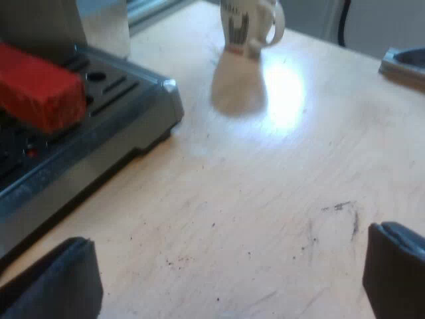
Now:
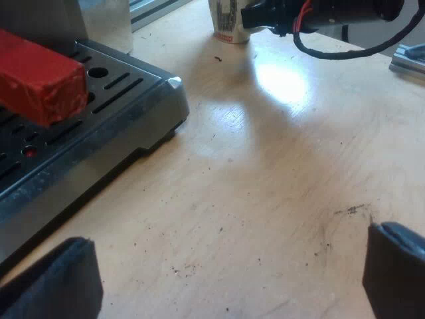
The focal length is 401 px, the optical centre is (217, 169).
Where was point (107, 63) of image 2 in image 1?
[104, 68]
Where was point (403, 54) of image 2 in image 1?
[392, 58]
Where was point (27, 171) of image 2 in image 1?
[29, 170]
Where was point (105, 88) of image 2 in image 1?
[103, 92]
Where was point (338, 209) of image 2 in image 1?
[325, 205]
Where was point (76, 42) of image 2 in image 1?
[75, 49]
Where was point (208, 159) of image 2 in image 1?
[202, 158]
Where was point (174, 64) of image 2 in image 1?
[172, 67]
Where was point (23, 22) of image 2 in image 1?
[25, 28]
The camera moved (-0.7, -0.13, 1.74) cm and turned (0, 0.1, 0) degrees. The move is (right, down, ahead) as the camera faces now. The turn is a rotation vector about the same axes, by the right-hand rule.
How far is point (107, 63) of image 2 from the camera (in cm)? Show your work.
In image 1: (104, 68)
Lens distortion: small
Corrected for the turn = (104, 68) rotated by (0, -0.1, 0) degrees = (103, 68)
Parallax in y = 68 - 63 = 5 px, too small to triangulate
Depth ≈ 38.7 cm
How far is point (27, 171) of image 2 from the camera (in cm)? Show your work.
In image 1: (29, 170)
Lens distortion: small
Corrected for the turn = (29, 170) rotated by (0, -0.1, 0) degrees = (28, 170)
Parallax in x = 28 - 27 = 1 px, too small to triangulate
Depth ≈ 27.4 cm
